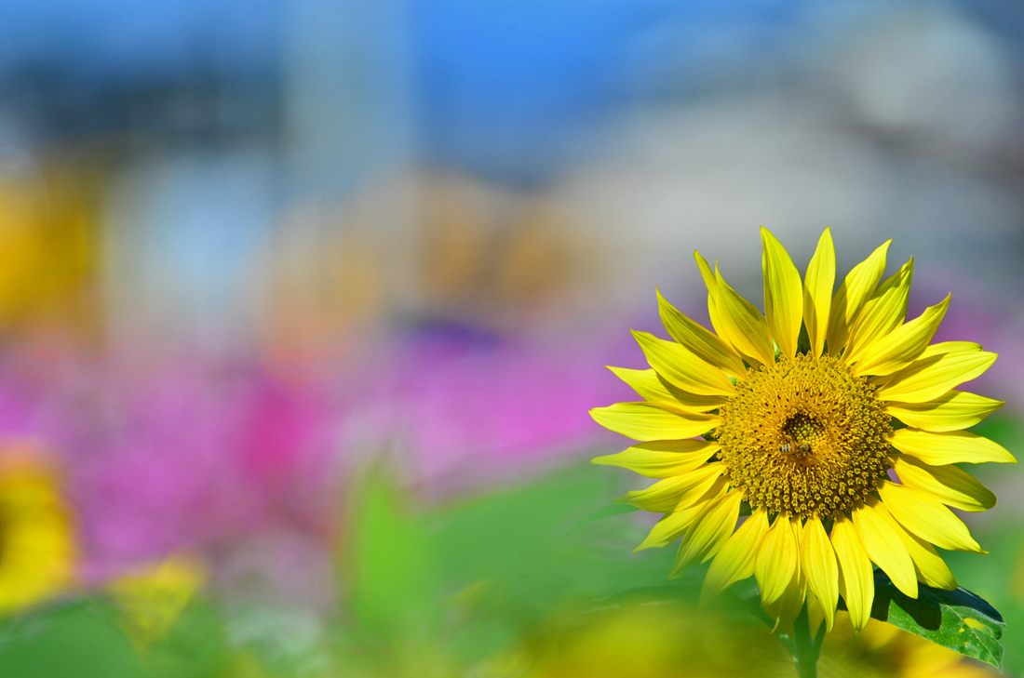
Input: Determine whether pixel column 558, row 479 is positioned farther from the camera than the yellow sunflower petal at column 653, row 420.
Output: No
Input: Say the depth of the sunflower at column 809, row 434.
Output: 0.511 metres
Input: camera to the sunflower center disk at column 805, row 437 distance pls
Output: 0.513 metres
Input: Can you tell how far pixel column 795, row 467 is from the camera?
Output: 0.486 metres
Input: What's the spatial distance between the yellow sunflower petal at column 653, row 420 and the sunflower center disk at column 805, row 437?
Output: 0.068 metres
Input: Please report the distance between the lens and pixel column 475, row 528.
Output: 0.407 metres
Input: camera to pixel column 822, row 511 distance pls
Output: 0.485 metres
